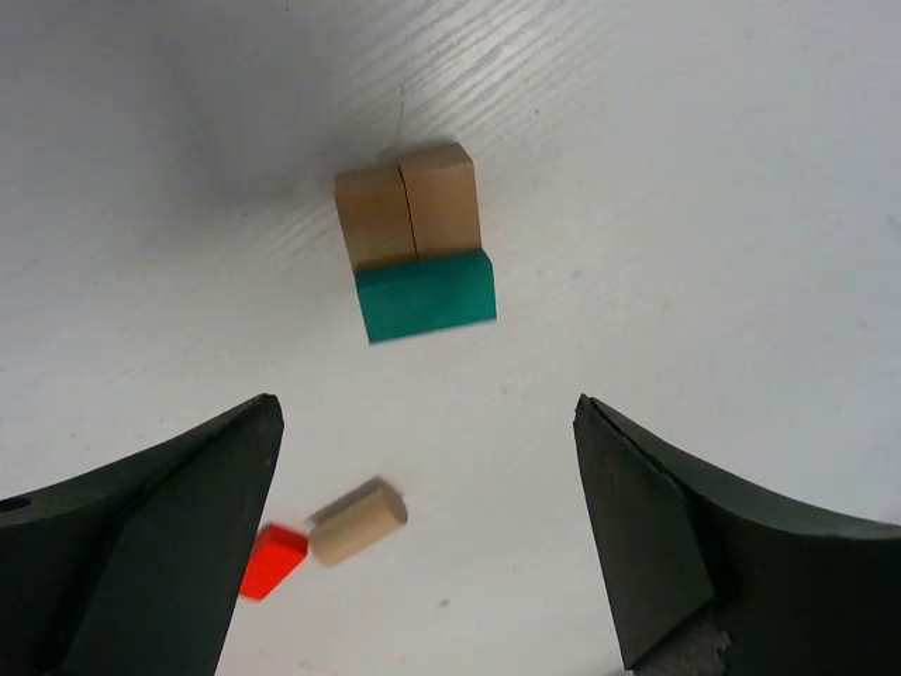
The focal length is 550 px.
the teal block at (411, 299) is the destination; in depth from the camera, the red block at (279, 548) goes closer
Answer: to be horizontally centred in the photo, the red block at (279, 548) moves right.
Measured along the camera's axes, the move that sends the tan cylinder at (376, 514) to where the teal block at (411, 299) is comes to 2.5 cm to the right, 10.5 cm up and 8.8 cm back.
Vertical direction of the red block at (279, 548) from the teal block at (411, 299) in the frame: down
